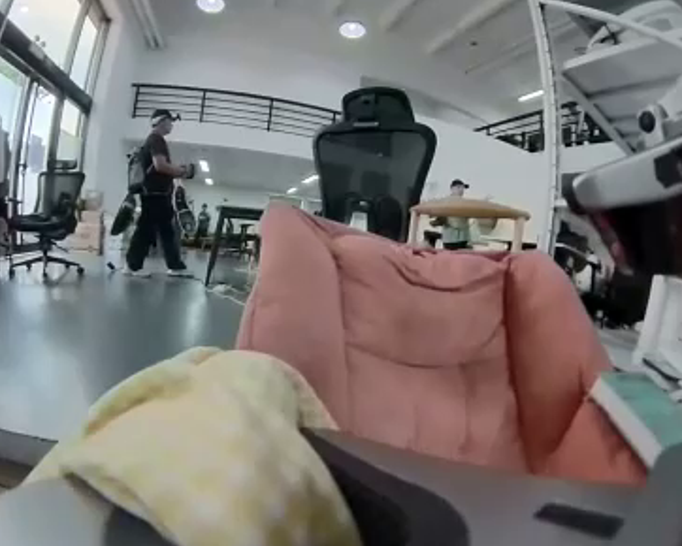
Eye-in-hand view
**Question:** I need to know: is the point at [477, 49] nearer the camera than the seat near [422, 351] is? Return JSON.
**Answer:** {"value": false}

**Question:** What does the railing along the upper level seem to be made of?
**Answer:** The railing looks like it is made of dark-painted metal.

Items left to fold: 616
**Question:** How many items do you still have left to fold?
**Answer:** You still have 616 items left to fold.

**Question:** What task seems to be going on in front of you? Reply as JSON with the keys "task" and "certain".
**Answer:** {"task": "handling a yellow and white checked cloth near a pink padded chair", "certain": false}

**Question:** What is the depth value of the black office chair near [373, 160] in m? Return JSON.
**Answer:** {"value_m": 1.15}

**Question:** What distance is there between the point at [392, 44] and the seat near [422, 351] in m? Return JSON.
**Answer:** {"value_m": 8.24}

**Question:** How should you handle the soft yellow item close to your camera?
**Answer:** Grip a fold of it gently and lift slowly so that it doesn't snag or drag on anything nearby.

